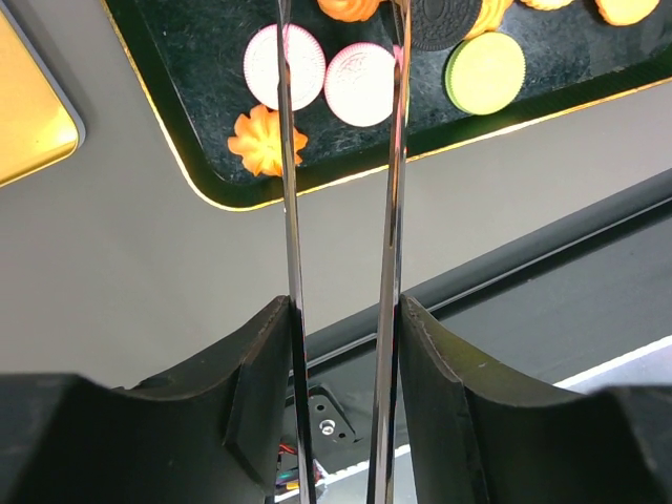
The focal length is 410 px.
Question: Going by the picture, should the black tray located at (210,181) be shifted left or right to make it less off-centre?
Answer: right

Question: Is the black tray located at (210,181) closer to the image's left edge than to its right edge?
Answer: yes

